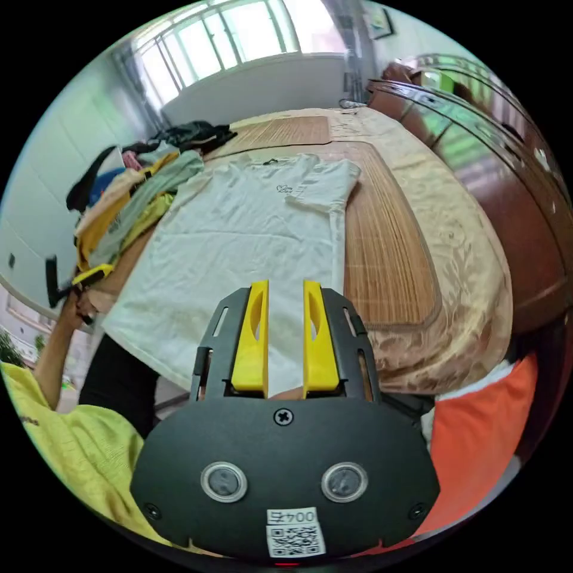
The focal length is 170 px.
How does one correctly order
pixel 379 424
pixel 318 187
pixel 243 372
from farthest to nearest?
pixel 318 187 → pixel 243 372 → pixel 379 424

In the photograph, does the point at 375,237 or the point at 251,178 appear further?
the point at 251,178

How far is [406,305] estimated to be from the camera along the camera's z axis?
24.1cm

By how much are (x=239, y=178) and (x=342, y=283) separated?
51.2cm

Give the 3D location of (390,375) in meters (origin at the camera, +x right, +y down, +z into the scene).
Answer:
(0.194, 0.157, 0.250)

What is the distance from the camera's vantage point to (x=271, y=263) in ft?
1.073

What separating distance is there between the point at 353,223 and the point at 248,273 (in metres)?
0.253

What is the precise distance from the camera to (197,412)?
0.044m

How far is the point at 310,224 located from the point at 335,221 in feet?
0.182

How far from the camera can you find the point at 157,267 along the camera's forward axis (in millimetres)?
388

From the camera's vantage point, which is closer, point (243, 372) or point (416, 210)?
point (243, 372)

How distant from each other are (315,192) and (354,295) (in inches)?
11.65

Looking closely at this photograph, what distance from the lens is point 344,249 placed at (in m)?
0.311

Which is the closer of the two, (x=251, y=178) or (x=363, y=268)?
(x=363, y=268)

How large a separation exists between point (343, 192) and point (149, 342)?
0.583 metres

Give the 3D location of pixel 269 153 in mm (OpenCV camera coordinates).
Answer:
(-66, -566, 553)

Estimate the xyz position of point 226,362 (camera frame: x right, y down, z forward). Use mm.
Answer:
(-26, 32, 67)

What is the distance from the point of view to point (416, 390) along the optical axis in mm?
213

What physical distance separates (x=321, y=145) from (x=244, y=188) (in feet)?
1.314

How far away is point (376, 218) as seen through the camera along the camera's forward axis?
33.0 centimetres

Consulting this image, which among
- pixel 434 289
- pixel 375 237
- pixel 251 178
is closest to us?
pixel 434 289

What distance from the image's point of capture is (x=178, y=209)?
0.484m

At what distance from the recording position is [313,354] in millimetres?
71
